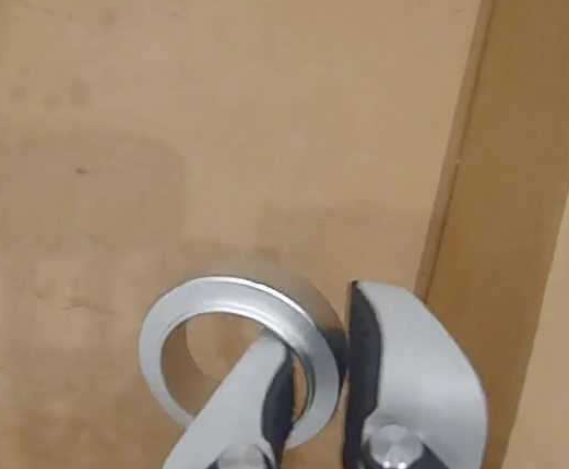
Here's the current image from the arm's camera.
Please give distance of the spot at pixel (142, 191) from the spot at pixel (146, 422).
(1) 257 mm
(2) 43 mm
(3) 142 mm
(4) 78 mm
4
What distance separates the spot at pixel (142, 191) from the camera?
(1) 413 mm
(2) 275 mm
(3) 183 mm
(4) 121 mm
3
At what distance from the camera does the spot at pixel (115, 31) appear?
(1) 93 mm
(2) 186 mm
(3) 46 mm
2
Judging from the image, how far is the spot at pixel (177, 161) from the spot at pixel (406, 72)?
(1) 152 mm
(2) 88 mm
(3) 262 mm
2
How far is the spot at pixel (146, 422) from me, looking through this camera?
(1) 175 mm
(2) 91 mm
1
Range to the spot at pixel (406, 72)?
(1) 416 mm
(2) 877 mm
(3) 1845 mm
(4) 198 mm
4
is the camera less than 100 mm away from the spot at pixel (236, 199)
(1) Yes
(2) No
2
